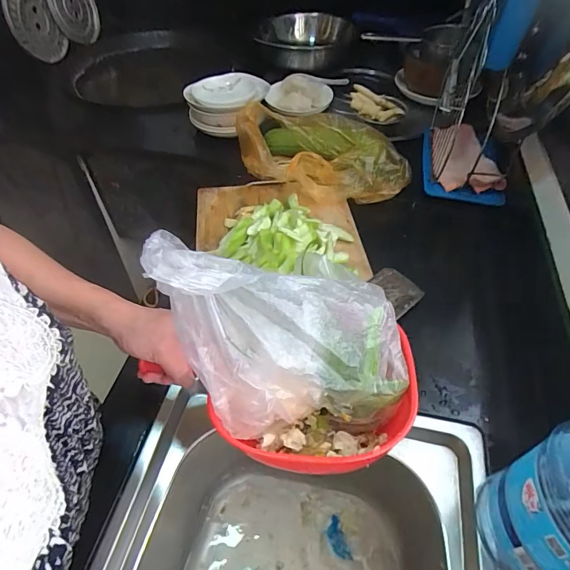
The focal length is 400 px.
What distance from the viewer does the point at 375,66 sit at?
1101 millimetres

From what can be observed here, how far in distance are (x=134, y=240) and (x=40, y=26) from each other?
2.024 feet

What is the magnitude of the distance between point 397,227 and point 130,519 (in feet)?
2.003

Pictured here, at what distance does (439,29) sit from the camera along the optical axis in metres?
0.891

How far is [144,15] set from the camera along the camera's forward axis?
1237 millimetres

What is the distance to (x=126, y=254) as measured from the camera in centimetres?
126.1

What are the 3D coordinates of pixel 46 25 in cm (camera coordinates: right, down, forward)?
(-65.6, -71.1, 110.1)

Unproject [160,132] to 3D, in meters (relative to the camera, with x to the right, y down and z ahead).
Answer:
(-0.299, -0.367, 0.964)

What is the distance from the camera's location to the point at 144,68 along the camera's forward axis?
124.8 cm

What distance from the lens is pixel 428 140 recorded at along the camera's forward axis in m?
0.894

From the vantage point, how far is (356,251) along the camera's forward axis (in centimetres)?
67.4

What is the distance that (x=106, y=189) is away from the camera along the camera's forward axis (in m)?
1.090

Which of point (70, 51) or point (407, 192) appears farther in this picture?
point (70, 51)

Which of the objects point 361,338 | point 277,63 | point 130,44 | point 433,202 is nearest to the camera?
point 361,338

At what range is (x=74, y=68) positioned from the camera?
1.159 m

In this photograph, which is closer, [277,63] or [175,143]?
[175,143]

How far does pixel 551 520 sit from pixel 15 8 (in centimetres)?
142.8

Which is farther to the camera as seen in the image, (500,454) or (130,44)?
(130,44)

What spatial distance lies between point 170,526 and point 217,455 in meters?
0.117

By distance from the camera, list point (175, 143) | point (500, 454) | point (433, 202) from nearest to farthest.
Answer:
point (500, 454)
point (433, 202)
point (175, 143)

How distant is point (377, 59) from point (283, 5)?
0.966 ft

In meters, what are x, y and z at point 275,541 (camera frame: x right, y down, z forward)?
(-0.015, 0.386, 0.605)

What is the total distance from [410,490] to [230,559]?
29.5 cm
